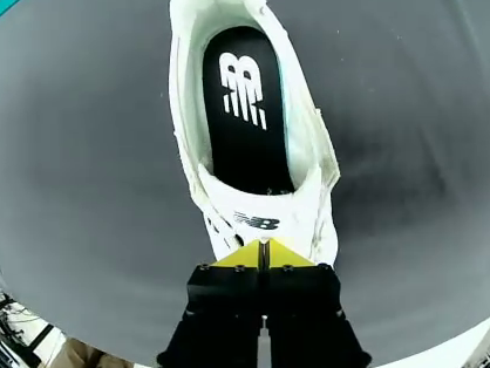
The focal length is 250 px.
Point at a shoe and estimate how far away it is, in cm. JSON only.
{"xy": [253, 140], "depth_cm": 18.3}
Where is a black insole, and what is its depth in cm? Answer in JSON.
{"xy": [240, 63], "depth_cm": 17.0}
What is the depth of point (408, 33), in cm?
20.6
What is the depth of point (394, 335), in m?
0.25
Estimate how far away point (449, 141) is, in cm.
21.9
